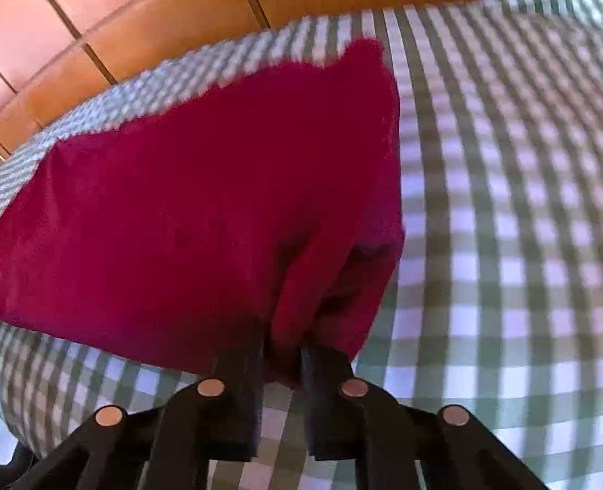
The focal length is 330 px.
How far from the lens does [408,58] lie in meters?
0.280

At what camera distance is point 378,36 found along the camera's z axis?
315 mm

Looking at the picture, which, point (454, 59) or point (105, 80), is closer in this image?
point (454, 59)

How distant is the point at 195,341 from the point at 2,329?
0.976 ft

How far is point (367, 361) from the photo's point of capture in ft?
0.494

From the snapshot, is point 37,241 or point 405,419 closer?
point 405,419

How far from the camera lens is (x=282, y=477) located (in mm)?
125

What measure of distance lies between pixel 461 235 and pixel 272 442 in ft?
0.485

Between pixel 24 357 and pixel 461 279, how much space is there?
0.350 m

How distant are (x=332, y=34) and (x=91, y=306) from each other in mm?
379

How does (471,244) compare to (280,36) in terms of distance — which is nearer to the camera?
(471,244)

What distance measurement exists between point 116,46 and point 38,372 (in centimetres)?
63.2

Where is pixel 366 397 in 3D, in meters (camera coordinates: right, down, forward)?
(0.017, 0.038, 0.075)

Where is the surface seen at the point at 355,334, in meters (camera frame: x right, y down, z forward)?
(0.023, 0.037, 0.132)

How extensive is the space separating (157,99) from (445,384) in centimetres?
45.7

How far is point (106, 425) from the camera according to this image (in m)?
0.058

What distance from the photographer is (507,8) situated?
0.296 m

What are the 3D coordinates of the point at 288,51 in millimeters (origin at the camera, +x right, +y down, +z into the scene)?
(-12, -232, 348)

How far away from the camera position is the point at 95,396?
175 millimetres

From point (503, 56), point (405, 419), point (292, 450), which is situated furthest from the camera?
point (503, 56)

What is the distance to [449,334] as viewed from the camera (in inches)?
5.72

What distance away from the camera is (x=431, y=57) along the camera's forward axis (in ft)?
0.897

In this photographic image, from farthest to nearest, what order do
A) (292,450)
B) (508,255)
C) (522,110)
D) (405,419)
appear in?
1. (522,110)
2. (508,255)
3. (292,450)
4. (405,419)
